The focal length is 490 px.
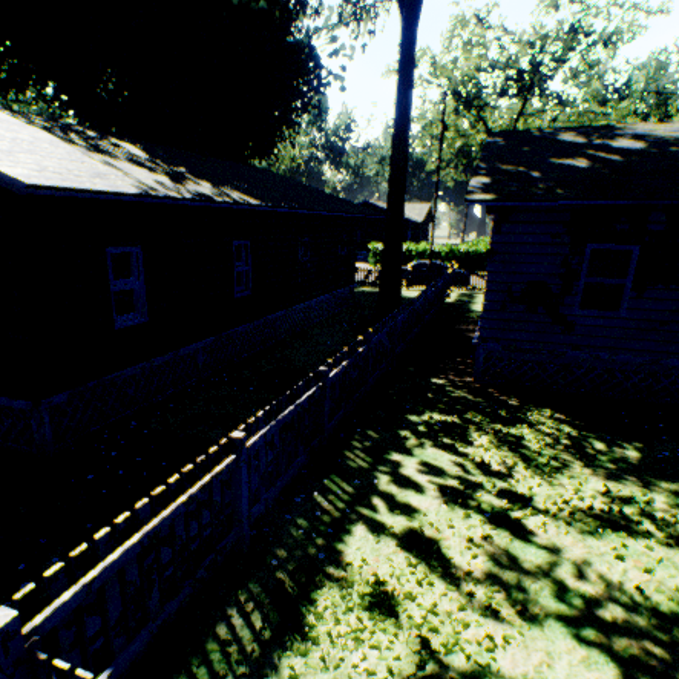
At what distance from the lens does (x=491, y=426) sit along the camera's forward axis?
10.5m

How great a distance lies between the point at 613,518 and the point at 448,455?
2706mm

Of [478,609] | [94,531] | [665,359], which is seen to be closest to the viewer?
[478,609]

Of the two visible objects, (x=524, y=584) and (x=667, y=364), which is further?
(x=667, y=364)

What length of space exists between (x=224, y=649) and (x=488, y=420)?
7.81 metres

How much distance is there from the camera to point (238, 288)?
17517mm

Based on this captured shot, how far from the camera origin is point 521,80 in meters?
44.4

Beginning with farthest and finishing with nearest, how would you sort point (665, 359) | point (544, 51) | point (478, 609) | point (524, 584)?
1. point (544, 51)
2. point (665, 359)
3. point (524, 584)
4. point (478, 609)

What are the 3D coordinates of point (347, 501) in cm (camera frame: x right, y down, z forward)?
(10, 250, 728)

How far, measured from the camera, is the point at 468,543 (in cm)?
642

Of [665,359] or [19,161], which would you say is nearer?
[19,161]

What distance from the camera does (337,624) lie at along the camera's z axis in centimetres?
486

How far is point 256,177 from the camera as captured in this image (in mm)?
20277

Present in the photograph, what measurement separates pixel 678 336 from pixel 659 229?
2.44 metres

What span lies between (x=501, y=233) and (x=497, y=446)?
5.59 m

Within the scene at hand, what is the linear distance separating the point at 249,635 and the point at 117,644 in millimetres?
1340

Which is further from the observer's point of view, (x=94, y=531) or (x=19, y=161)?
(x=19, y=161)

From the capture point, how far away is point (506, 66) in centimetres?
4366

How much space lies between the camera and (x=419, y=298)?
740 inches

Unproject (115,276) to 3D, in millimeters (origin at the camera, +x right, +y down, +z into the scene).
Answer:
(-8862, -2407, 19014)

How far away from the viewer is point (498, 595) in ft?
18.0

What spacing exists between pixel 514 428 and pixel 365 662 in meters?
7.01

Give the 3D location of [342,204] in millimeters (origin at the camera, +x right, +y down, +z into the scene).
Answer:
(27, -5805, 22613)
